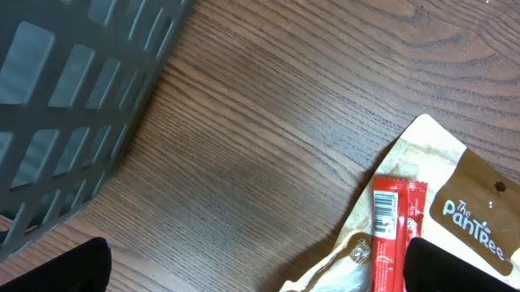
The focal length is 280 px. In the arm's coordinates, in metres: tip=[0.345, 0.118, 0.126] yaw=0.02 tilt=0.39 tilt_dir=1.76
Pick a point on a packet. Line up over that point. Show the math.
Packet: at (474, 222)
Where the gripper would land: (263, 185)
Gap right in the picture ≈ 0.152 m
Gap up in the picture ≈ -0.019 m
Picture right, in the arm's axes = (cos(yaw), sin(yaw)) = (cos(0.02), sin(0.02)) = (1.000, 0.020)
Picture up, in the arm's axes = (-sin(yaw), cos(yaw)) = (-0.020, 1.000)
Move = gap right × picture right + gap up × picture up = 0.152 × (1.000, 0.020) + (-0.019) × (-0.020, 1.000) = (0.152, -0.016) m
New position = tip + move = (0.345, 0.118) + (0.152, -0.016) = (0.497, 0.102) m
Distance to move = √(0.152² + (-0.016)²) = 0.153 m
Lined up before the move (within 0.02 m)? 0.153 ≥ 0.02, so no
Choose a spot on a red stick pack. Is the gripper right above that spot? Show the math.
Red stick pack: at (400, 194)
Where the gripper would land: (263, 185)
Gap right in the picture ≈ 0.096 m
Gap up in the picture ≈ 0.001 m
Picture right, in the arm's axes = (cos(yaw), sin(yaw)) = (cos(0.02), sin(0.02)) = (1.000, 0.020)
Picture up, in the arm's axes = (-sin(yaw), cos(yaw)) = (-0.020, 1.000)
Move = gap right × picture right + gap up × picture up = 0.096 × (1.000, 0.020) + 0.001 × (-0.020, 1.000) = (0.096, 0.003) m
New position = tip + move = (0.345, 0.118) + (0.096, 0.003) = (0.441, 0.121) m
Distance to move = √(0.096² + 0.003²) = 0.096 m
Lined up (within 0.02 m)? 0.096 ≥ 0.02, so no
